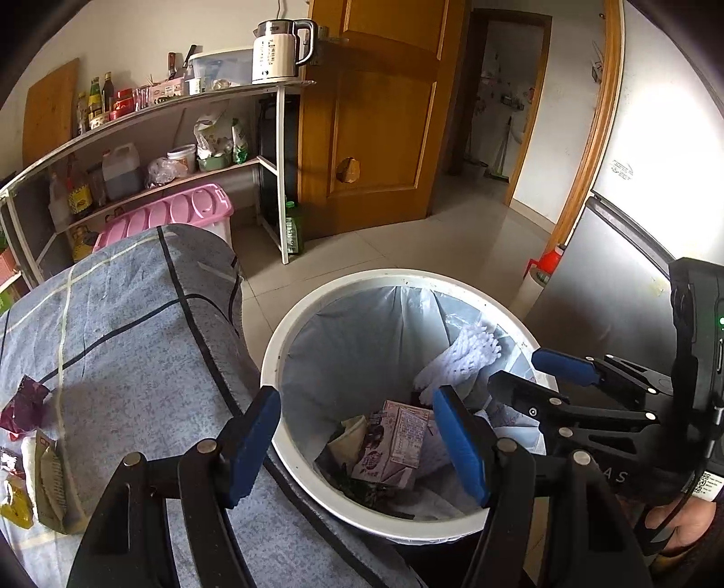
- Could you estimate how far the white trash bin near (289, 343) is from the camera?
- roughly 21.4 cm
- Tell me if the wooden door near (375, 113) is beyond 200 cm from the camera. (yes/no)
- no
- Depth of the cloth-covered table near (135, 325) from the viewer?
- roughly 19.6 cm
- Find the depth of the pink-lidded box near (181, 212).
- roughly 76.4 cm
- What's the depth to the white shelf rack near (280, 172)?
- roughly 83.6 cm
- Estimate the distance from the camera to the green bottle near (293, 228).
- roughly 106.2 cm
